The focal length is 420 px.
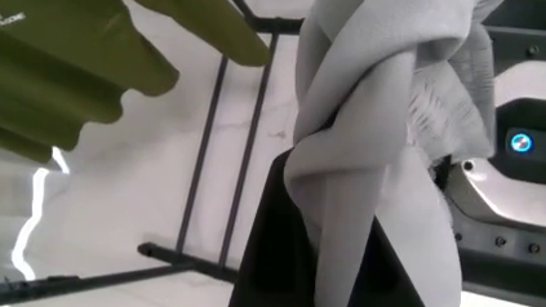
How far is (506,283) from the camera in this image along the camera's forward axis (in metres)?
0.326

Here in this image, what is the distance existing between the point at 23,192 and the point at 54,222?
14.7 centimetres

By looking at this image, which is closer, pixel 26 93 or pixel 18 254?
pixel 26 93

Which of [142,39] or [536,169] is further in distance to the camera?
[142,39]

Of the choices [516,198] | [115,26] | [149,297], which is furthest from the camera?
[149,297]

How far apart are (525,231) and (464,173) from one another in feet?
0.232

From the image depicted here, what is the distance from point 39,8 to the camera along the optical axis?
0.558 meters

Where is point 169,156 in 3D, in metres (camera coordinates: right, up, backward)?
(-0.317, -0.012, -1.285)

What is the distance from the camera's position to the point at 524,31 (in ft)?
1.206

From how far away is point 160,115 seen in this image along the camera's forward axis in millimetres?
1323

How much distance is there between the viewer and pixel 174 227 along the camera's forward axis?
123.2cm

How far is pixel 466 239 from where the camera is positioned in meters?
0.353

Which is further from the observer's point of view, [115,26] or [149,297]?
[149,297]

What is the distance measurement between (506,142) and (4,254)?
1.522 metres

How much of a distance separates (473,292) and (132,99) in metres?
1.241

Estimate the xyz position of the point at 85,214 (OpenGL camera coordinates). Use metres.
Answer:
(-0.610, -0.201, -1.346)

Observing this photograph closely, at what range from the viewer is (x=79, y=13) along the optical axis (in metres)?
0.598

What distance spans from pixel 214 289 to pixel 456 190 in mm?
933

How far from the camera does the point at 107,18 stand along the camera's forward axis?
2.081 ft

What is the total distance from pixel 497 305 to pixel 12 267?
152.8cm

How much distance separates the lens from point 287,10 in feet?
4.089

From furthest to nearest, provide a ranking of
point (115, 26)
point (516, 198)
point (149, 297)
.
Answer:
1. point (149, 297)
2. point (115, 26)
3. point (516, 198)

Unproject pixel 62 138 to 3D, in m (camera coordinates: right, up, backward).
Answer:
(-0.407, 0.028, -0.805)
